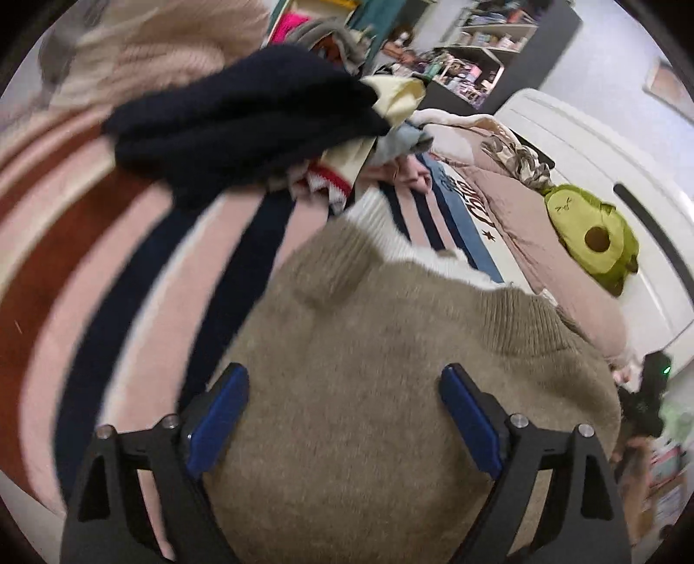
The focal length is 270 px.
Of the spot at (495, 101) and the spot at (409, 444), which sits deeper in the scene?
the spot at (495, 101)
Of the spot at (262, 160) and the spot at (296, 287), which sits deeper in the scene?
the spot at (262, 160)
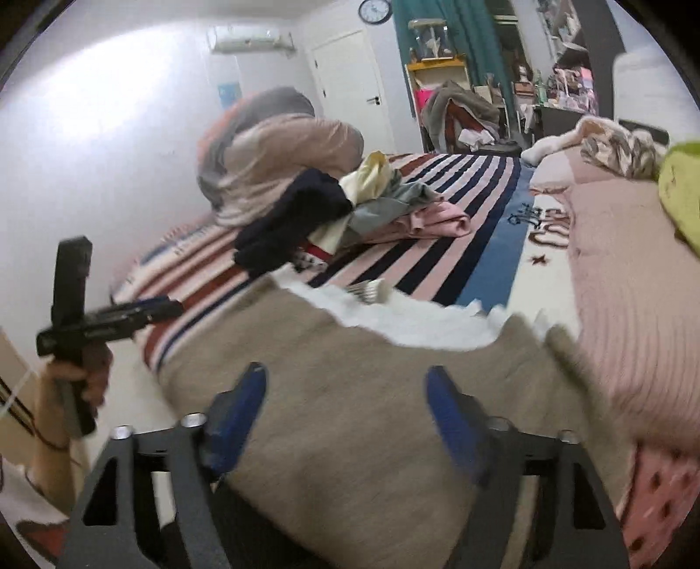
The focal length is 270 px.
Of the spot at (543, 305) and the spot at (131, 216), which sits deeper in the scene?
the spot at (131, 216)
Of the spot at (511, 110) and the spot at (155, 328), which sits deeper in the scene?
the spot at (511, 110)
